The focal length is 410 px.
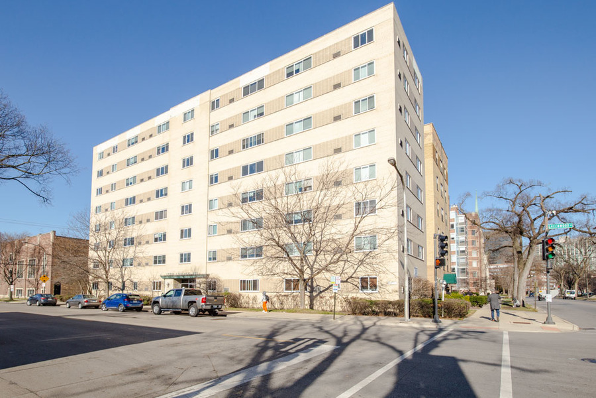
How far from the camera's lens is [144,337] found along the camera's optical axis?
15.0m

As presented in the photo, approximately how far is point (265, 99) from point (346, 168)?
12.6 metres

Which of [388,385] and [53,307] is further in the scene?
[53,307]

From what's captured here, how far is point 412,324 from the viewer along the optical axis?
20219mm

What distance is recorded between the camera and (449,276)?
167ft

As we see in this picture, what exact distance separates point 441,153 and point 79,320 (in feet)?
173

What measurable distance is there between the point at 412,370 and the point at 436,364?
1049mm

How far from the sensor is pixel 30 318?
25547mm

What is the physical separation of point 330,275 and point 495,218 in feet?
57.1

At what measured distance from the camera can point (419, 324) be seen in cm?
2000

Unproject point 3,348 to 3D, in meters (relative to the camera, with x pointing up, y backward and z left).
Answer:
(-4.69, -13.00, 9.25)

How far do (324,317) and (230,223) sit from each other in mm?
19108

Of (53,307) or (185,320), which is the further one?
(53,307)

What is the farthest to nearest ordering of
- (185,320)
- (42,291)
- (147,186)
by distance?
(42,291) > (147,186) > (185,320)

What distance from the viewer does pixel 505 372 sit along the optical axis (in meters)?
9.20

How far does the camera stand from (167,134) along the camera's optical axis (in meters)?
50.8

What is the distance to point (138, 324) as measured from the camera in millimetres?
20188

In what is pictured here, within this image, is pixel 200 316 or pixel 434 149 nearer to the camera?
pixel 200 316

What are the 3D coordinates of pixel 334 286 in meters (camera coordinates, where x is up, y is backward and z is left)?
(-4.89, -23.22, -2.06)

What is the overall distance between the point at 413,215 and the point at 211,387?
1190 inches

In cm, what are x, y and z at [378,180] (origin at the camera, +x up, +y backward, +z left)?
(141, -3086, -600)

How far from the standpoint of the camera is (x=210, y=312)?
28.3 metres

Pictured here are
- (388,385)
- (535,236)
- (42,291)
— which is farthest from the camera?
(42,291)
